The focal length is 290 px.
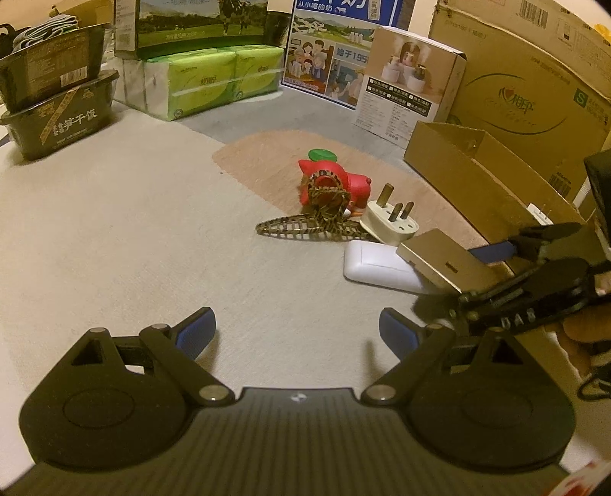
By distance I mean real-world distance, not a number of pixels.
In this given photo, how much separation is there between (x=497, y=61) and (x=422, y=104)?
0.204 m

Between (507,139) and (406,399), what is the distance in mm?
553

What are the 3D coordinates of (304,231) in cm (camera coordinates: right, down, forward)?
(0.5, -0.9, 24.0)

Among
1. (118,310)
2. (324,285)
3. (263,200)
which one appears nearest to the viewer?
(118,310)

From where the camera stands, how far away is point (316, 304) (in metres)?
0.197

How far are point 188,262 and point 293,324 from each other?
9.1 centimetres

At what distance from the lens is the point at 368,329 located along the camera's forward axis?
0.188 m

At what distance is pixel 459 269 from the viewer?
0.208 m

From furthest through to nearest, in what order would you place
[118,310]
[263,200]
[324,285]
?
1. [263,200]
2. [324,285]
3. [118,310]

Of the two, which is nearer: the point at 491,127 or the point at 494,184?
the point at 494,184

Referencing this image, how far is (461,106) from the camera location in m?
0.428

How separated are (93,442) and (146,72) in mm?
463

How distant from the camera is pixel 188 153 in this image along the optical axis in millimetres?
311

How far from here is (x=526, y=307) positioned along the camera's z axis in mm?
129

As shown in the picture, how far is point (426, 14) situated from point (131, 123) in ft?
1.895

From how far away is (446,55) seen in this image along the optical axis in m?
0.295

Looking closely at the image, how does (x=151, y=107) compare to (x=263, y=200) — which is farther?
(x=151, y=107)

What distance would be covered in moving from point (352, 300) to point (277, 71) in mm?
480

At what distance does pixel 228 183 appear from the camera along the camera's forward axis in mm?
279

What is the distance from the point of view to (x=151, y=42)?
0.307 metres

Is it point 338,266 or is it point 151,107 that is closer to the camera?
point 338,266

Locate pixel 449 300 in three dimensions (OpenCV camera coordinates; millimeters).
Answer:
(129, 50, 213)

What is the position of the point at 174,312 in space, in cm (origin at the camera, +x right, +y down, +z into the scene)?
(-8.2, 4.8, 17.3)
